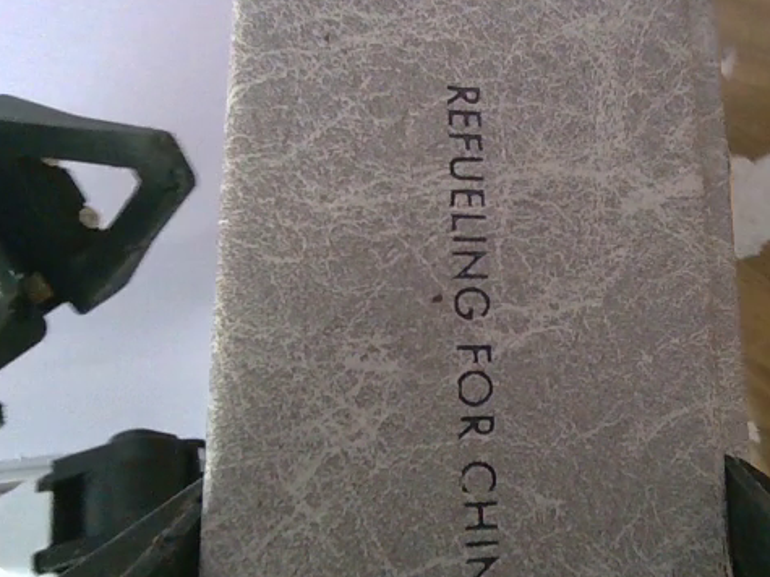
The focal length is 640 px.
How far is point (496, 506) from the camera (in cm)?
7.4
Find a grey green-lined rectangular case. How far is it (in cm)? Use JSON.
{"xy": [480, 410], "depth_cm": 7.6}
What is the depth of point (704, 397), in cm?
8.0
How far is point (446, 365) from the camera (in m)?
0.076
